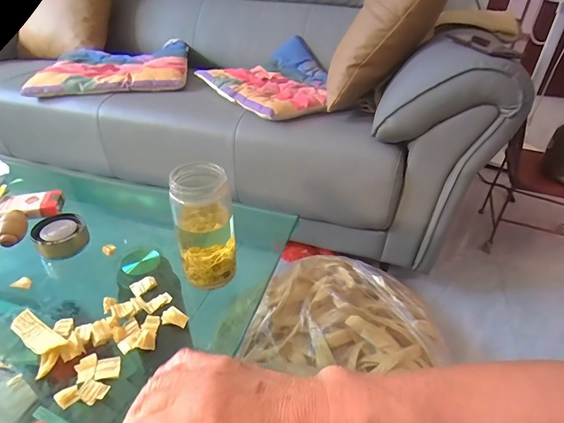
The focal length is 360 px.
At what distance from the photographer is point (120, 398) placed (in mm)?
599

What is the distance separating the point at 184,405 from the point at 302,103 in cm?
80.2

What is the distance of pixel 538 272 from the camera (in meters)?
1.20

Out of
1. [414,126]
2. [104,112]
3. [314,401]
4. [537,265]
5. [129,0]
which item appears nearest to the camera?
[314,401]

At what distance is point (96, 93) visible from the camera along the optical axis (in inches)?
40.71

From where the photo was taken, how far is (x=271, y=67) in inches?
47.82

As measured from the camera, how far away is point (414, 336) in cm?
77.3

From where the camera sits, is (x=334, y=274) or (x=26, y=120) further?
(x=26, y=120)

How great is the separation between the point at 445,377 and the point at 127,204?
96.3cm

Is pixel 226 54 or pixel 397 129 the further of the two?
pixel 226 54

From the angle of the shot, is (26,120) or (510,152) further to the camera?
(510,152)

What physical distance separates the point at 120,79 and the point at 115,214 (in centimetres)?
38.8

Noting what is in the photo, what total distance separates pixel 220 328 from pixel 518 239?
99.7cm

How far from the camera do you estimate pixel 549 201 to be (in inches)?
54.57

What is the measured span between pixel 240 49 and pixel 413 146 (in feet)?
2.73

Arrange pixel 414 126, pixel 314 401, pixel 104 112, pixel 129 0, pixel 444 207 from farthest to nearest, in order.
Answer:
pixel 129 0
pixel 104 112
pixel 444 207
pixel 414 126
pixel 314 401

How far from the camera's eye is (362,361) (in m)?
0.71

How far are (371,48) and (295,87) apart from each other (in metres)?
0.26

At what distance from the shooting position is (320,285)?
33.50 inches

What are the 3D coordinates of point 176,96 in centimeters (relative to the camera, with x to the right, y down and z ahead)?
(-30.0, -32.5, 102.7)

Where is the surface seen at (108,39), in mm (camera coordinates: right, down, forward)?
(-681, -674, 1420)

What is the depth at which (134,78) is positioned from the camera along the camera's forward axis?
3.396 ft

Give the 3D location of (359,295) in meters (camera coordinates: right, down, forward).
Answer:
(0.180, 0.196, 0.845)
